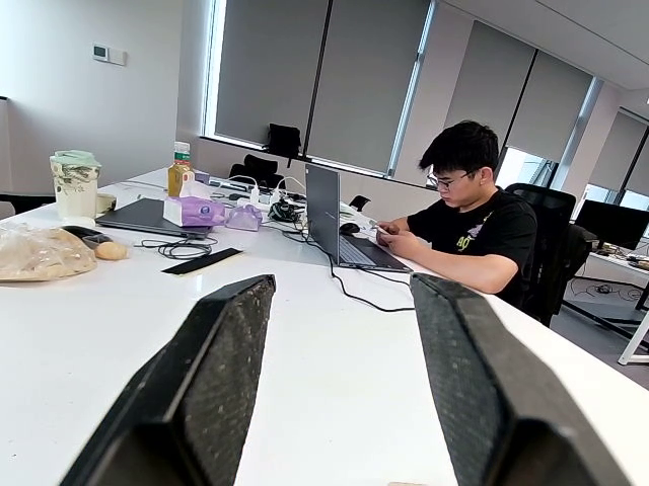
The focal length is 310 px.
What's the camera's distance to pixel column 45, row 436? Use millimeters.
roughly 239 millimeters
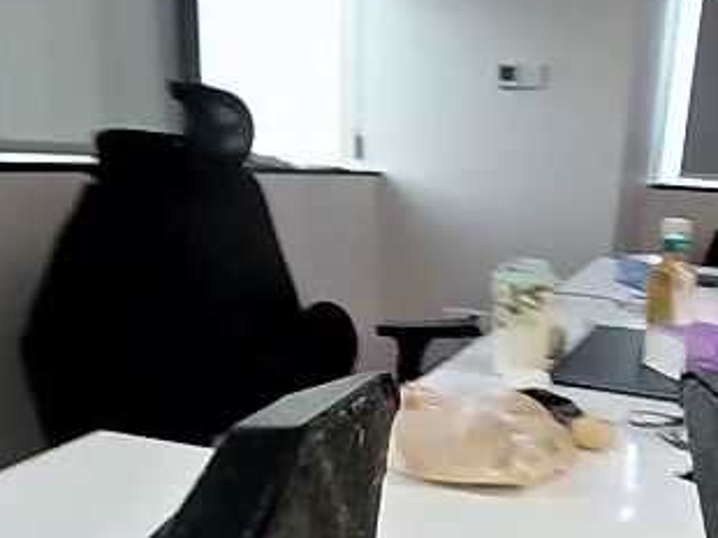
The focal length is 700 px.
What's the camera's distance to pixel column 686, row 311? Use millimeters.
roughly 845 millimeters
